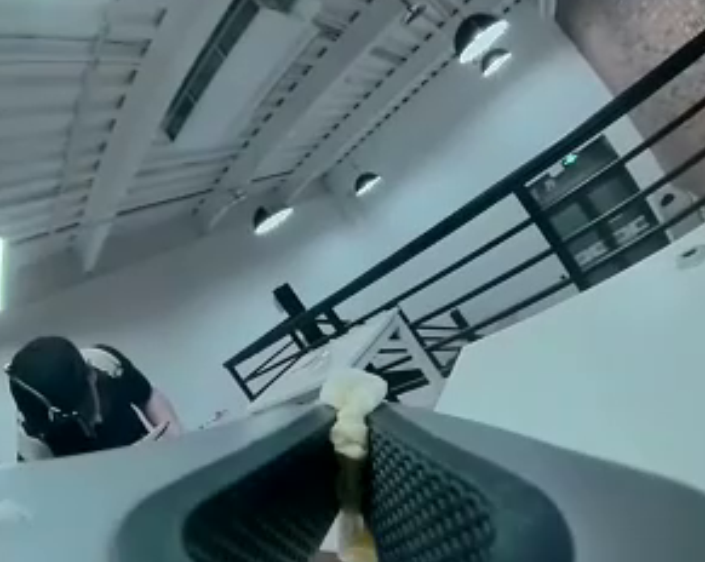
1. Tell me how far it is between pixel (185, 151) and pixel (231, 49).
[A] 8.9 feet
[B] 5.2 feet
B
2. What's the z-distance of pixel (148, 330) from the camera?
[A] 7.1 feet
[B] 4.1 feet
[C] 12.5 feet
C
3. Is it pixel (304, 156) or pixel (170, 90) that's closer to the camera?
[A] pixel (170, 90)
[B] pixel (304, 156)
A
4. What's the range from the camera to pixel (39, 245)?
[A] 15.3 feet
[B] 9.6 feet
B
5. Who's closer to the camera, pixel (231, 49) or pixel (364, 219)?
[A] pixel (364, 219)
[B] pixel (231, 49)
B
